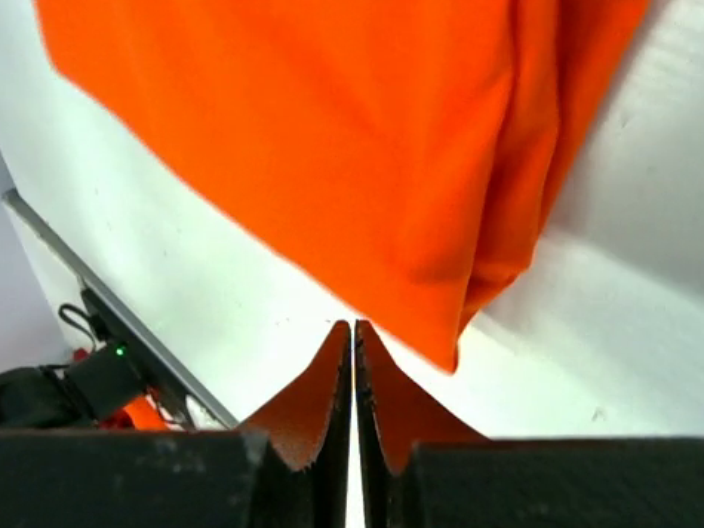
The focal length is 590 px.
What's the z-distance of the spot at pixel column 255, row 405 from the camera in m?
Estimated at 0.42 m.

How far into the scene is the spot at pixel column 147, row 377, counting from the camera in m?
About 0.57 m.

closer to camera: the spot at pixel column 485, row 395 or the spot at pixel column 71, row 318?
The closer one is the spot at pixel column 485, row 395.

